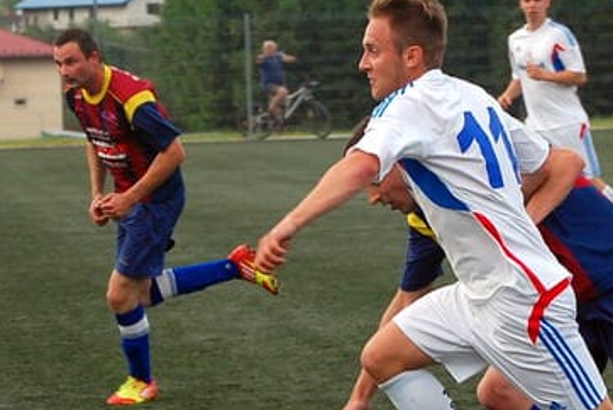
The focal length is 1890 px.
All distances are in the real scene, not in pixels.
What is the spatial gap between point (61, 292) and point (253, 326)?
7.38ft

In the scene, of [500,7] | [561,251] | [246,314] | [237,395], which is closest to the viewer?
[561,251]

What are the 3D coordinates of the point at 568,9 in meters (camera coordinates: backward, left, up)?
(-42.71, -5.87, 4.38)

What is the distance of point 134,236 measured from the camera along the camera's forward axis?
28.4 feet

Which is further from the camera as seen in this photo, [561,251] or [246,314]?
[246,314]

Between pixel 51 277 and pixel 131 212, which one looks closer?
pixel 131 212

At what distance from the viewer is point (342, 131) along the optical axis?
39.1 metres

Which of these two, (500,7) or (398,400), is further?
(500,7)

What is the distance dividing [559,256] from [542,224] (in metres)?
0.10

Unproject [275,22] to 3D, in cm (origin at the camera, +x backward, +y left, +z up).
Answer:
(-4209, 69, 403)

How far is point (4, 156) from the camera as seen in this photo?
33.4 meters

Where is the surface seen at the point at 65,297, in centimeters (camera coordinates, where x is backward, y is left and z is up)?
(-1217, 155, -59)

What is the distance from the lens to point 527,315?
488 centimetres

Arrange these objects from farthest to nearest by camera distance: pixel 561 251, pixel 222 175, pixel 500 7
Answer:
1. pixel 500 7
2. pixel 222 175
3. pixel 561 251

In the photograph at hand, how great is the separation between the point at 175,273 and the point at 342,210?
9.47 m

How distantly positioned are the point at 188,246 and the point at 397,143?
10574 millimetres

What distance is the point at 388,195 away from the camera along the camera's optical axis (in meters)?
5.32

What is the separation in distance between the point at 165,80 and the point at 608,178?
20.0 m

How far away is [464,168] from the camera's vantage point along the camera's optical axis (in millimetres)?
4872

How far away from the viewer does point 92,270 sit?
13.7 meters

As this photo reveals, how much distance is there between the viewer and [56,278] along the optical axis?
13.2 meters

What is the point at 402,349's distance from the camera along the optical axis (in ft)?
17.0

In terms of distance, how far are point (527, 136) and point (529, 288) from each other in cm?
48
